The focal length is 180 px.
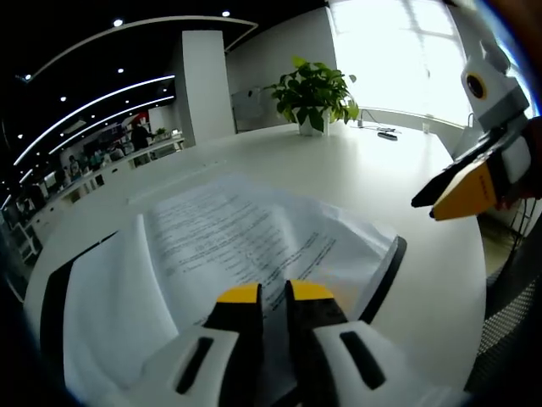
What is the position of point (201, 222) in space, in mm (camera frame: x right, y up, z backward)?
(-85, -23, -201)

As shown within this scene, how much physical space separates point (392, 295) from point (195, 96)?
290.2cm

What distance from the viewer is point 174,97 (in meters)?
4.988

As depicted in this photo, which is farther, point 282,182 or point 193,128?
point 193,128

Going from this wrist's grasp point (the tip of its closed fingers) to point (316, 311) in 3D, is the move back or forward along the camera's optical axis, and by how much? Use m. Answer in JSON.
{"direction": "back", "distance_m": 0.047}

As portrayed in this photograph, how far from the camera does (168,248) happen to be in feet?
0.531

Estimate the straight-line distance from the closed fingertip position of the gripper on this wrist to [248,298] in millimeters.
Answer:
34

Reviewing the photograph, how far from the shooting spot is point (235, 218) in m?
0.204

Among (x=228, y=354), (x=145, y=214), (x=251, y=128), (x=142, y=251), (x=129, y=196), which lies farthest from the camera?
(x=251, y=128)

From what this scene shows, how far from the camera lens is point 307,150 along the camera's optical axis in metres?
0.483

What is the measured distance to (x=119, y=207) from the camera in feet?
1.014

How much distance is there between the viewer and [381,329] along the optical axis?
0.080m

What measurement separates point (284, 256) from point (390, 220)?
13.6 centimetres

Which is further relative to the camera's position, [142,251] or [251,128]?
[251,128]

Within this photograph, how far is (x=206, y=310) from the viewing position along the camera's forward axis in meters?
0.101

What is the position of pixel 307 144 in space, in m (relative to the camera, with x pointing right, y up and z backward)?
(0.114, 0.194, -0.559)

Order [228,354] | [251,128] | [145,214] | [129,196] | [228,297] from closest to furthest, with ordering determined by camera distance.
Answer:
[228,354] → [228,297] → [145,214] → [129,196] → [251,128]

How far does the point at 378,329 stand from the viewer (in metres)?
0.080

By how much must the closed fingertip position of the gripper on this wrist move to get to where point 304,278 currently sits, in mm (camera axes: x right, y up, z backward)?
(19, 4, -4)

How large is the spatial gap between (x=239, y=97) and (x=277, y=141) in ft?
9.985

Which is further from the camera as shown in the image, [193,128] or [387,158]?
[193,128]

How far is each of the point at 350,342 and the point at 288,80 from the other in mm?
767

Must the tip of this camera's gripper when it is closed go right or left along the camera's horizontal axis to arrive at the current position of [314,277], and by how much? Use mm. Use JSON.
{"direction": "right", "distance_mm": 26}

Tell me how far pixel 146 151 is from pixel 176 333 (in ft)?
7.925

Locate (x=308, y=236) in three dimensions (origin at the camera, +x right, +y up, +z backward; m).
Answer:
(0.032, -0.030, -0.158)

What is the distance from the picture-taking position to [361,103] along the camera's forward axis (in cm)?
177.2

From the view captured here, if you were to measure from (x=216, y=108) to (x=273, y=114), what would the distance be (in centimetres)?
98.4
